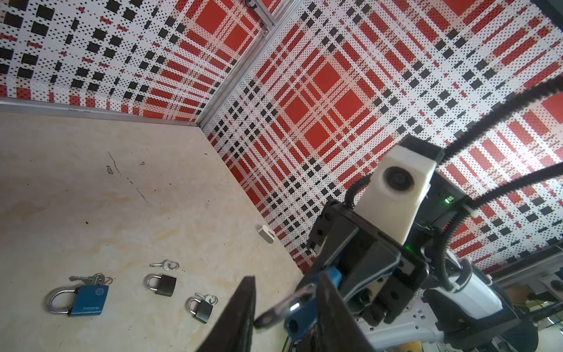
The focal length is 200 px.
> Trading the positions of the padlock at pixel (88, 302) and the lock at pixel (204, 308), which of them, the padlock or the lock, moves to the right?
the padlock
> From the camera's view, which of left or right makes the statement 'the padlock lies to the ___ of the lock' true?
left
